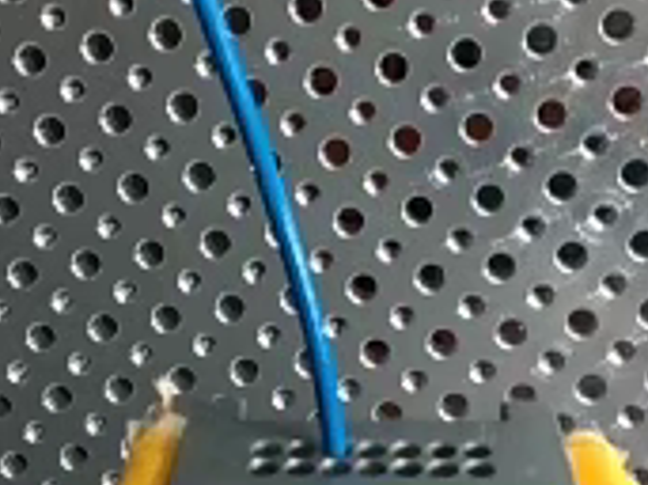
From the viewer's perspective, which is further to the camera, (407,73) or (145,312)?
(145,312)

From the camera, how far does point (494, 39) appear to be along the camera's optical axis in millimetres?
307

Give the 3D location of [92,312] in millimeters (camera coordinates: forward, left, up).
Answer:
(344, 69, -21)

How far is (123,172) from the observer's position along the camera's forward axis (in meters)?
0.33

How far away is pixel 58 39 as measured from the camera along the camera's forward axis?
0.33m

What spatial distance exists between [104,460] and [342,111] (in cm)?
13.3

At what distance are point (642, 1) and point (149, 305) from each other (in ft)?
0.54

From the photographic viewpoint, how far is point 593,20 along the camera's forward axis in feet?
0.99

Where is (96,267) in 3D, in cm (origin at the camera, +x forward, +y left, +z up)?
(34.6, 6.9, -0.8)

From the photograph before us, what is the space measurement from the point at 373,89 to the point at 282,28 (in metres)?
0.03

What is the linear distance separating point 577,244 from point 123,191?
0.13m

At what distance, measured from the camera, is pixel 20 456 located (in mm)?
365

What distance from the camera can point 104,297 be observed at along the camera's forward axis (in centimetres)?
34.2

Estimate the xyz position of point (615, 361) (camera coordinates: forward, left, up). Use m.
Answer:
(0.325, -0.084, -0.034)

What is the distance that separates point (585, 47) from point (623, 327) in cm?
7.9

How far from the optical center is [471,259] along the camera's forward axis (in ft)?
1.06

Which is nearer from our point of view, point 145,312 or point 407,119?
point 407,119

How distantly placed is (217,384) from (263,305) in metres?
0.03

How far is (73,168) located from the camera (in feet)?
1.09

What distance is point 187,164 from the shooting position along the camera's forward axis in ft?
1.08
